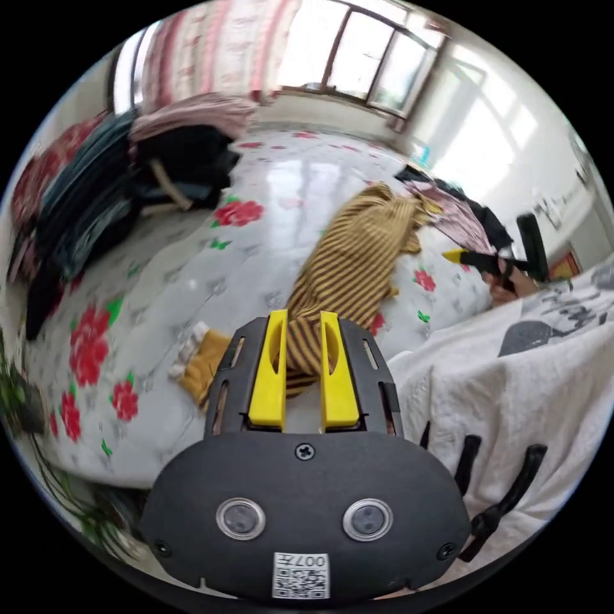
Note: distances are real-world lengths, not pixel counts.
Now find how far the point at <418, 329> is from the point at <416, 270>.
Approximately 8.0 inches
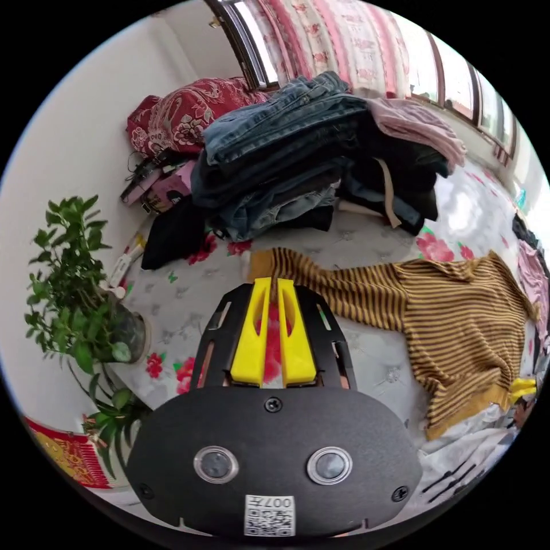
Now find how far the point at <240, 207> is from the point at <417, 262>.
Approximately 20.7 inches
